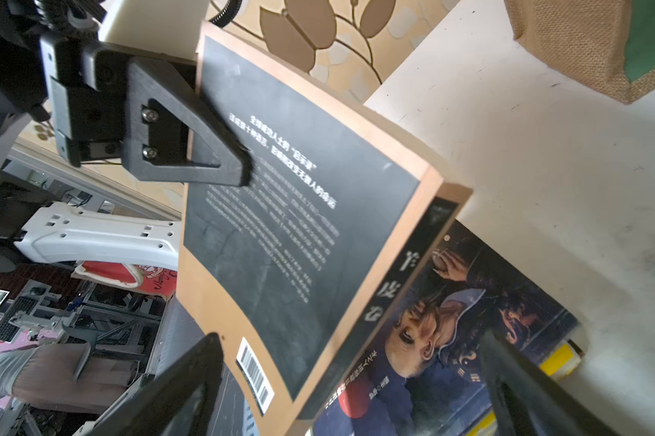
| hand move to the canvas bag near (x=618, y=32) (millimetres; positive means right and up and forward) | +214, +110, +176 |
